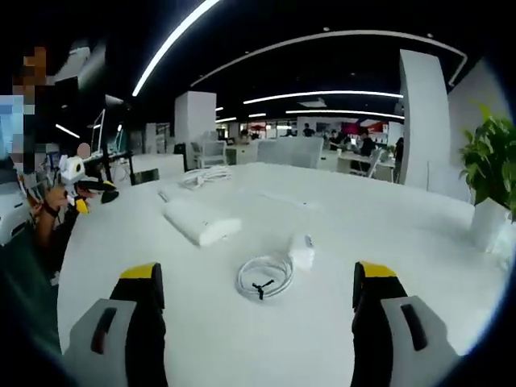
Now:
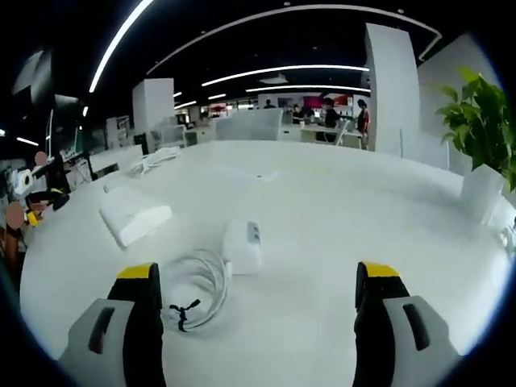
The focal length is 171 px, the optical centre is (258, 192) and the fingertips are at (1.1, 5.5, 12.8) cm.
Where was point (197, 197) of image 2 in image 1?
[257, 215]
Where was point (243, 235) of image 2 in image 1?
[303, 243]
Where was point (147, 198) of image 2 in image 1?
[214, 210]
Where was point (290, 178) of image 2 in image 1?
[330, 208]
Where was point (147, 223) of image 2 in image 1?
[221, 230]
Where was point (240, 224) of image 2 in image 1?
[300, 236]
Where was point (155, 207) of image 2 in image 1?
[227, 219]
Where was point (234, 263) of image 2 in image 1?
[297, 260]
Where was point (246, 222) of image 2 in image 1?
[304, 235]
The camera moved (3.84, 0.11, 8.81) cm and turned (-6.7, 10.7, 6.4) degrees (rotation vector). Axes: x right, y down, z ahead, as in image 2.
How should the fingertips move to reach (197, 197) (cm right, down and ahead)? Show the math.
Same point in image 1: (257, 215)
Lens distortion: too large to triangulate
Depth by eye ~ 30.0 cm
Right of the camera ~ -11.1 cm
Down from the camera ~ 0.8 cm
Offset = (right, down, depth) - fingertips = (-11.1, 0.8, 30.0) - (1.1, 5.5, 12.8) = (-12.2, -4.7, 17.2) cm
Between the fingers? no
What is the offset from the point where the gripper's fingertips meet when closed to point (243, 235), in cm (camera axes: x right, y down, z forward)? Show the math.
Same point in image 1: (303, 243)
Lens distortion: too large to triangulate
Depth by eye ~ 14.4 cm
Right of the camera = (x - centre x) * depth / focal length = (243 - 258) * 14.4 / 171 = -1.3 cm
Down from the camera = (y - centre y) * depth / focal length = (235 - 192) * 14.4 / 171 = 3.6 cm
Offset = (right, down, depth) - fingertips = (-1.3, 3.6, 14.4) - (1.1, 5.5, 12.8) = (-2.4, -1.9, 1.6) cm
Between the fingers? no
